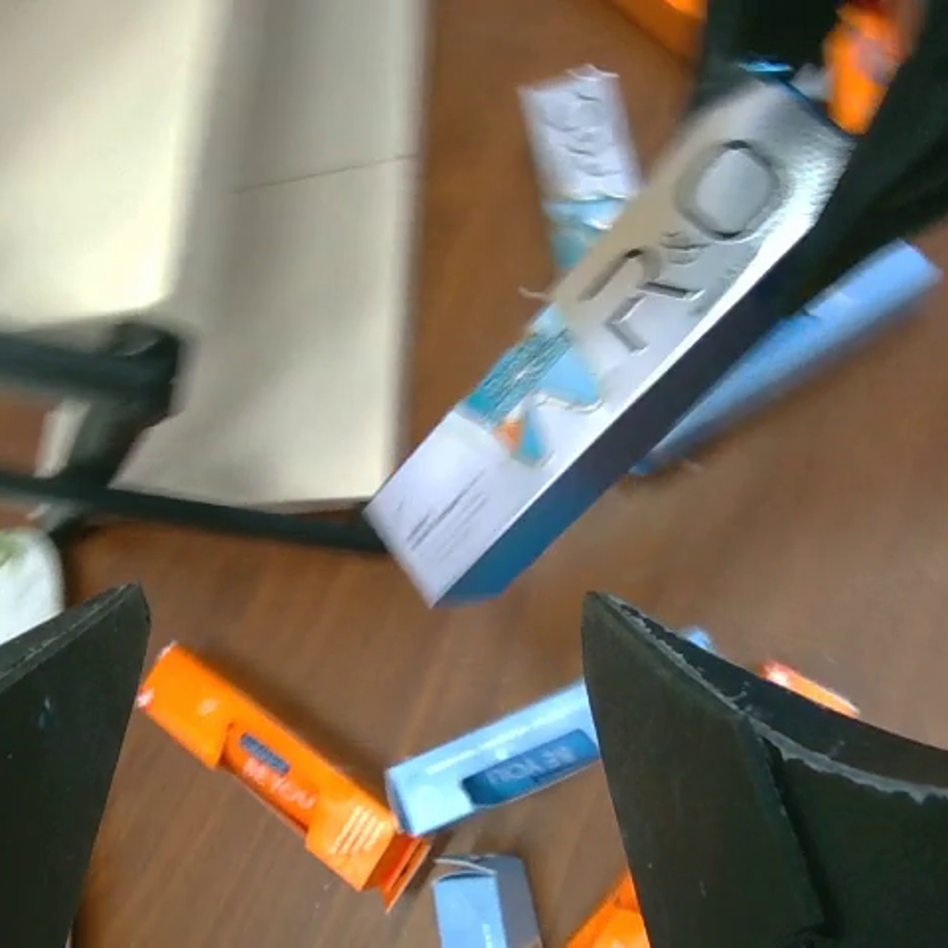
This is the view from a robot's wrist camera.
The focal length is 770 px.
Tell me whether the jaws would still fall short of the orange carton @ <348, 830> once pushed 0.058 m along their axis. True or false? False
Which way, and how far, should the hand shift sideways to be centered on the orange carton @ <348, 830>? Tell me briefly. About 0.02 m left.
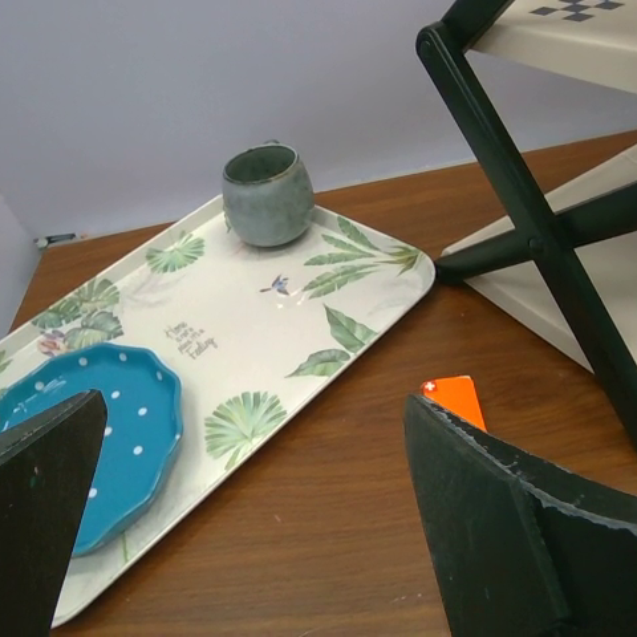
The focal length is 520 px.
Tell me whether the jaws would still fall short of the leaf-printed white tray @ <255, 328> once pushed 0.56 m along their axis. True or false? False
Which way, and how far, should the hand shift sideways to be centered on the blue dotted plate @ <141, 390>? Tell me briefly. About 0.11 m left.
